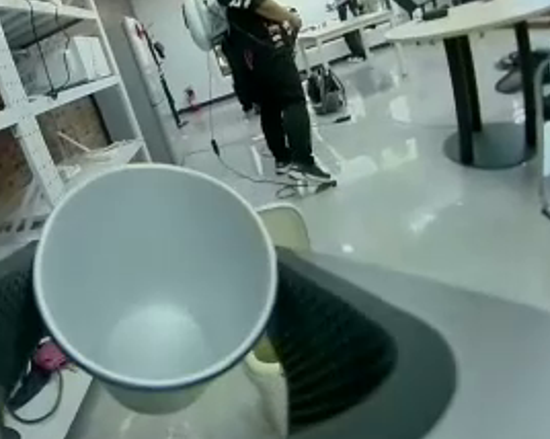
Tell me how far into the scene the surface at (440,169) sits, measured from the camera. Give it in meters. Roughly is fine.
1.79 meters.

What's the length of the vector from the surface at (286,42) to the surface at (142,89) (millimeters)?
1370 millimeters.

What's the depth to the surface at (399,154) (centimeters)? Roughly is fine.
205 centimeters.

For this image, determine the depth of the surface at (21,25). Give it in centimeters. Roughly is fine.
93 centimeters.

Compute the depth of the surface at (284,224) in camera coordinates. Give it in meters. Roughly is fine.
0.76 meters.

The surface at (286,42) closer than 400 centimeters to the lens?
Yes.

